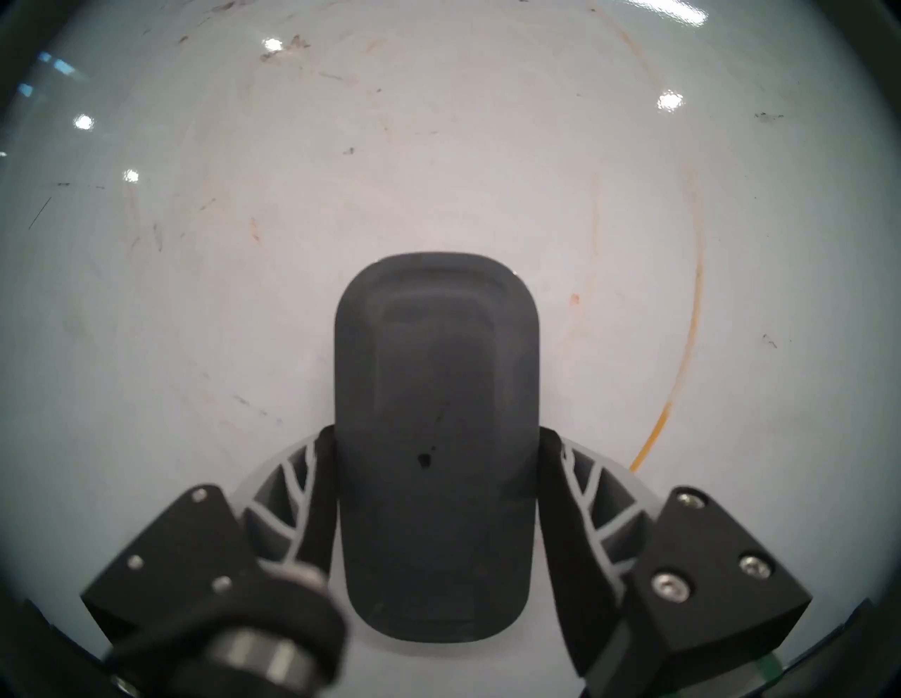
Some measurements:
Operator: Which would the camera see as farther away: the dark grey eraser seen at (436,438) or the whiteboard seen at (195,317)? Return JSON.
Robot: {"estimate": "whiteboard"}
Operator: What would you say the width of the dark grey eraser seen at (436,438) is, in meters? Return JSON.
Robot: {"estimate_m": 0.058}
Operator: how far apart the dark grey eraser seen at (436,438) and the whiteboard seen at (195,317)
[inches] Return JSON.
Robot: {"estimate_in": 4.0}
